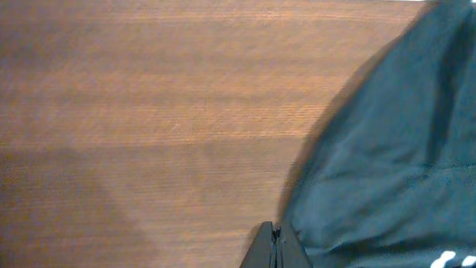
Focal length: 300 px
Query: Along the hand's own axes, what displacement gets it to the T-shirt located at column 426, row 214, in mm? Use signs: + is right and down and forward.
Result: [+145, +126, +153]
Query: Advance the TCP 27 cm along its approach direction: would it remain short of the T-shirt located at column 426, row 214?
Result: Nope
